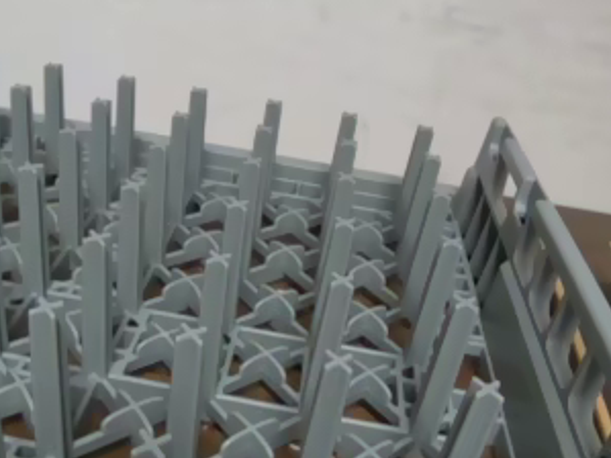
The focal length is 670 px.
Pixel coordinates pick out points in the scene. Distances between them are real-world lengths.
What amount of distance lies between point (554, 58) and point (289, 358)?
14.71 inches

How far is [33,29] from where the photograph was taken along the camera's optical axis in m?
0.580

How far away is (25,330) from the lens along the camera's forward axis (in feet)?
1.106

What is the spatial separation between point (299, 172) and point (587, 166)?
26.8cm

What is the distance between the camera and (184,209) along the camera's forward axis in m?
0.471

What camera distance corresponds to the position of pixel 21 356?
0.312 meters

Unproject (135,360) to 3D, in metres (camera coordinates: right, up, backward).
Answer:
(-0.086, -0.067, -0.329)

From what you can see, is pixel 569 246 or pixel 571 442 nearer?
pixel 571 442

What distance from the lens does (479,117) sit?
1.958ft

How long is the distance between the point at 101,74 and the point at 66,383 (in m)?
0.408

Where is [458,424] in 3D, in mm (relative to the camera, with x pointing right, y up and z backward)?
(56, -72, -246)

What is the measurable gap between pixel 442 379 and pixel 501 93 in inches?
14.10

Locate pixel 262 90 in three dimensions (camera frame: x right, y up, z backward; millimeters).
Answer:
(-39, 122, -596)

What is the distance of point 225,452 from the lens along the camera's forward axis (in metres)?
0.285

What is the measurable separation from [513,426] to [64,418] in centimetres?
20.8

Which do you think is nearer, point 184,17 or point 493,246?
point 493,246

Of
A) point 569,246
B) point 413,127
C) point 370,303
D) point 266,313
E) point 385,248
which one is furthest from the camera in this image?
point 413,127

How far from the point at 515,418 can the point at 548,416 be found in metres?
0.031

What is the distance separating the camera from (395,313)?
0.402 meters

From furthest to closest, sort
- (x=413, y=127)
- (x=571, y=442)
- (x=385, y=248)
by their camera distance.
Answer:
(x=413, y=127) > (x=385, y=248) > (x=571, y=442)

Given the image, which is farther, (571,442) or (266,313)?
(266,313)

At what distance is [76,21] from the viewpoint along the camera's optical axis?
57.6 cm

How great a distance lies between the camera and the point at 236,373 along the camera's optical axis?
341 mm
